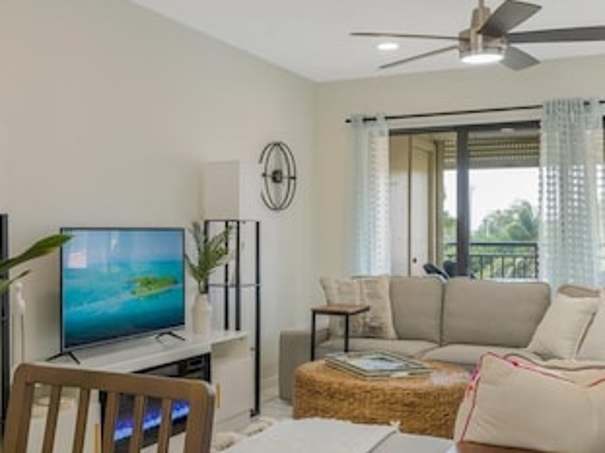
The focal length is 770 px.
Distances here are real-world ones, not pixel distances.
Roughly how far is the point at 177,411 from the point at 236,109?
2350 millimetres

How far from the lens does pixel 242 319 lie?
562cm

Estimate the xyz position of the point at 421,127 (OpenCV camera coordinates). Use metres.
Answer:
(1.02, -0.86, 6.70)

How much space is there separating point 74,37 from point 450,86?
11.3 ft

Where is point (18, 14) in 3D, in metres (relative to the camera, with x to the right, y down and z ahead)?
(-1.40, -1.04, 3.75)

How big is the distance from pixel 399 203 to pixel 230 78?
218cm

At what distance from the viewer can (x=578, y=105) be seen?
5961 millimetres

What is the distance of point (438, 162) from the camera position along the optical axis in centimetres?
698

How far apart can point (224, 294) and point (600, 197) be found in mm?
2936

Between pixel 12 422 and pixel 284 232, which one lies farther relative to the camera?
pixel 284 232

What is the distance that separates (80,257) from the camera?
3917 millimetres

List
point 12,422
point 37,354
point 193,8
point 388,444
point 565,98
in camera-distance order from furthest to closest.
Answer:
point 565,98 > point 193,8 > point 37,354 > point 388,444 > point 12,422

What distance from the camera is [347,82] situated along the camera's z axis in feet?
22.6

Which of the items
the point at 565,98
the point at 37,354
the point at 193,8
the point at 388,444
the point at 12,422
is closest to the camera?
the point at 12,422

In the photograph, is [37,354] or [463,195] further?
[463,195]

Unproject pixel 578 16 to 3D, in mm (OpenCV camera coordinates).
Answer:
(1736, -1321, 4928)

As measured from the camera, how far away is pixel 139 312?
14.3 feet

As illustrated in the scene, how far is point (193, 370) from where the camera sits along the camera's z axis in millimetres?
4495

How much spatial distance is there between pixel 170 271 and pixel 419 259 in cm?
310

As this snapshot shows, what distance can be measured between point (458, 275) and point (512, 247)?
1.67 ft

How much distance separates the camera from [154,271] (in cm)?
450

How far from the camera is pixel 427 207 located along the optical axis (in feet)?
23.3

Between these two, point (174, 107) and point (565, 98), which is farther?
point (565, 98)
